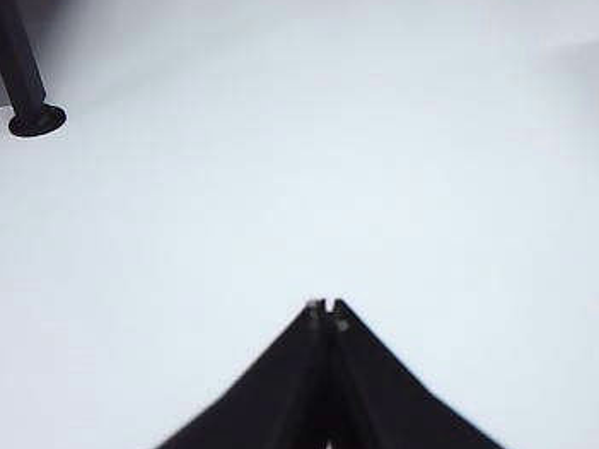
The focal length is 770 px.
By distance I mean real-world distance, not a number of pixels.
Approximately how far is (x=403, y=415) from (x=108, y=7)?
0.505m

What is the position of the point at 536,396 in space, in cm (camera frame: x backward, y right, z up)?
(-24.4, 7.4, -5.4)

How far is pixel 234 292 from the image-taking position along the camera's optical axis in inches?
11.62

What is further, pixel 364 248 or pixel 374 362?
pixel 364 248

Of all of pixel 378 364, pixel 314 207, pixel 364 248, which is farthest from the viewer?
pixel 314 207

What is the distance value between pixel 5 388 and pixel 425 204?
0.571ft

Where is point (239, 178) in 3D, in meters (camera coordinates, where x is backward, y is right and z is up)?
(-0.355, -0.027, 0.021)

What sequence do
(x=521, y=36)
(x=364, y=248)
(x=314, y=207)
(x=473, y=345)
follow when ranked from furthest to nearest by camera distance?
(x=521, y=36)
(x=314, y=207)
(x=364, y=248)
(x=473, y=345)

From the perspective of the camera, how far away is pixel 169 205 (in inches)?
13.56

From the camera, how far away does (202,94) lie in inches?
16.74

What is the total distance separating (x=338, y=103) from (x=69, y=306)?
0.176 m

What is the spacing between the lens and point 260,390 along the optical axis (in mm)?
98

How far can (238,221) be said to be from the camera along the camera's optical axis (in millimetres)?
330

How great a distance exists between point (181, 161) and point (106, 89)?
9.8 cm

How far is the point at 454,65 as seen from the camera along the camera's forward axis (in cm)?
42.2

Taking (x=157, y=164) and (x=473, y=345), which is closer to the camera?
(x=473, y=345)

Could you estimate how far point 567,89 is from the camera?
38.9cm

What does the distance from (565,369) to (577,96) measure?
0.182m

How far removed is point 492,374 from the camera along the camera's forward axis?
0.252m

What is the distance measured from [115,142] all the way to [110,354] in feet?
0.483

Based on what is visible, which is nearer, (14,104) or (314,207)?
(314,207)

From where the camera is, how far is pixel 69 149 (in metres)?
0.391

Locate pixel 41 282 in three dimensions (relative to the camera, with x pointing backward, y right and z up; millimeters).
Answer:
(-311, -101, -22)
